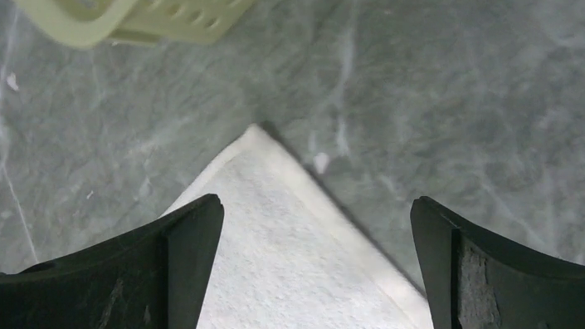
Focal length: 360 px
To grasp the small white scrap near 11,80, the jaws have to slide left.
From the lens, the small white scrap near 11,80 is about 21.6 centimetres away.
